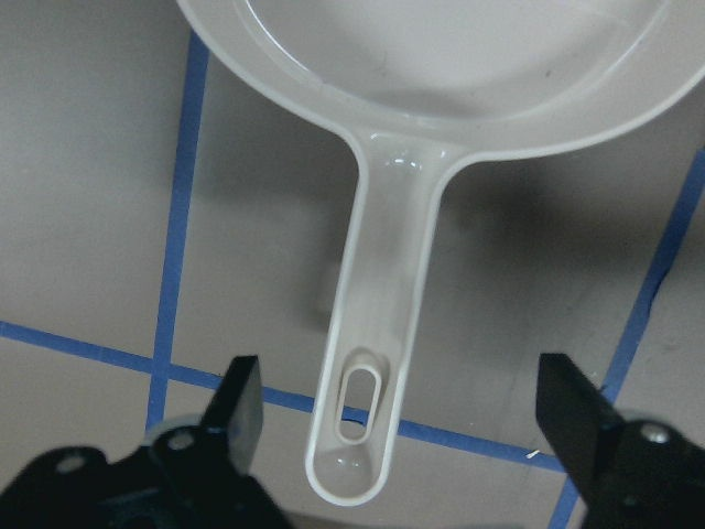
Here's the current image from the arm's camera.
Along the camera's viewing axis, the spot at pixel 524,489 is 29.9 cm out.
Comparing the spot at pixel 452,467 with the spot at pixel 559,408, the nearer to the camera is the spot at pixel 559,408.
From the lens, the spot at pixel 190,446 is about 10.1 cm away.
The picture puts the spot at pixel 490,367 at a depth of 28.3 cm.
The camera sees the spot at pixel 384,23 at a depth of 22.3 cm.
